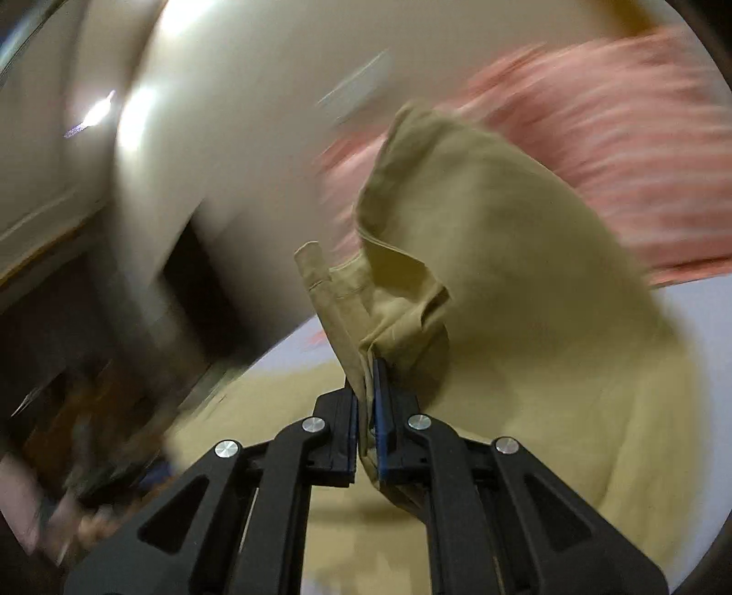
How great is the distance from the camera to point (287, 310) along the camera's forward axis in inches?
42.29

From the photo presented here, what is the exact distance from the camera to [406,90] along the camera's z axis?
18.39 inches

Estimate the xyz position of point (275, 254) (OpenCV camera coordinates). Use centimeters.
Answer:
(-32.0, -15.4, 95.6)

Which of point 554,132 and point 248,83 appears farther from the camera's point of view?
point 248,83

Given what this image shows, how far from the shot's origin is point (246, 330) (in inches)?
49.88

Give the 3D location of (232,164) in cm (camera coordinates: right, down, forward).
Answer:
(-49.0, -49.2, 86.4)

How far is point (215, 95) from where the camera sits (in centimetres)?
74.7

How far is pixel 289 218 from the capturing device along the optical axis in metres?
0.831

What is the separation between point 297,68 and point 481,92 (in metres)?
0.505

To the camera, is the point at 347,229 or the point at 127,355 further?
the point at 127,355

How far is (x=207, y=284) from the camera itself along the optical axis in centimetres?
129.9

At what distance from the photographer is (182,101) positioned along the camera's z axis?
0.854 metres

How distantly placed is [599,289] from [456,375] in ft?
0.299

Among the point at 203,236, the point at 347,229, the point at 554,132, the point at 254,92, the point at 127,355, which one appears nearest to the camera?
the point at 554,132

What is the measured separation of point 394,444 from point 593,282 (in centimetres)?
12.9

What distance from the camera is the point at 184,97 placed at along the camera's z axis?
83.6cm
